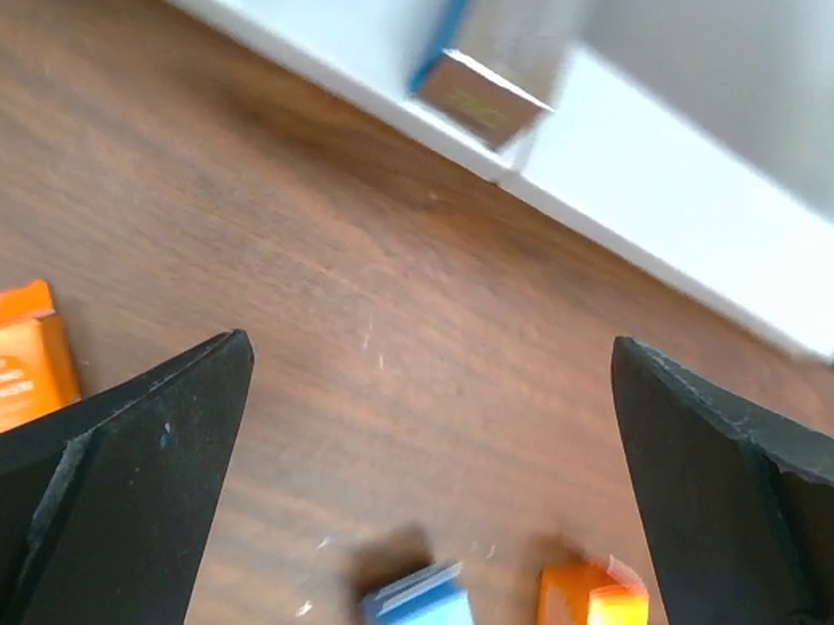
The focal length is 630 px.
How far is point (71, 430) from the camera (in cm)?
8.7
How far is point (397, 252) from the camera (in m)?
0.284
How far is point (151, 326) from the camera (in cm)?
23.9
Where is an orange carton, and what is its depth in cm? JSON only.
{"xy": [583, 593], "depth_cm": 27.2}
